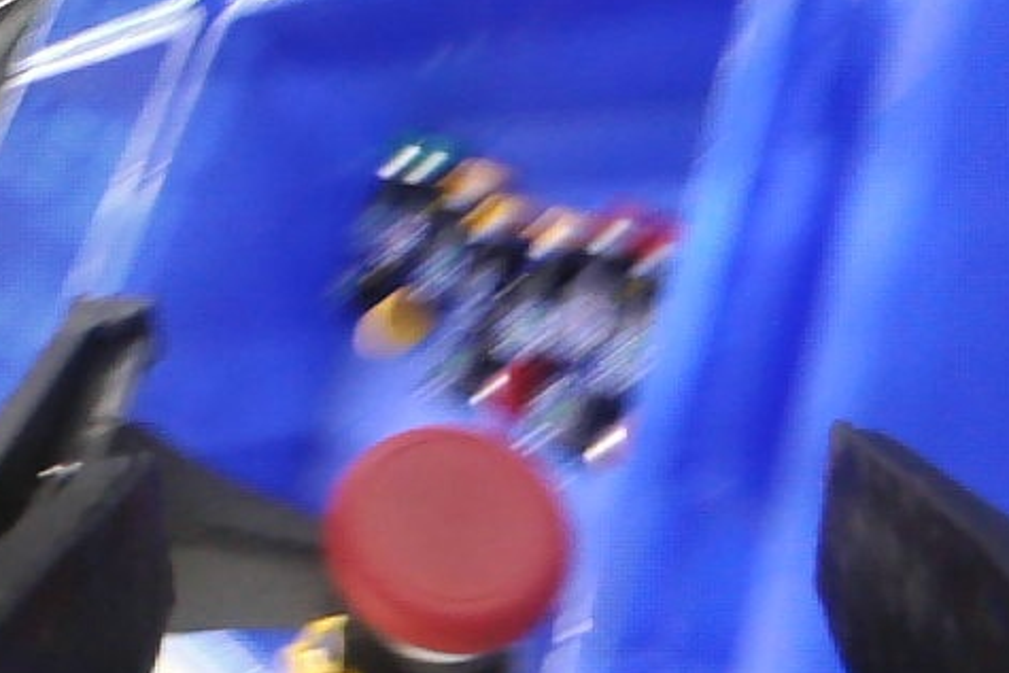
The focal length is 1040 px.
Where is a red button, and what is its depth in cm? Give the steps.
Location: (447, 533)
Opposite edges: (329, 504), (563, 576)
Span in pixels = √((563 - 329)² + (576 - 504)²) = 245 px
Actual span ≈ 3.7 cm
Depth = focal length · actual span / span in pixels = 1040 · 3.7 / 245 = 15.7 cm
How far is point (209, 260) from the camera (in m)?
0.608
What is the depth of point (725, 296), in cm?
27.6
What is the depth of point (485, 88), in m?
0.583
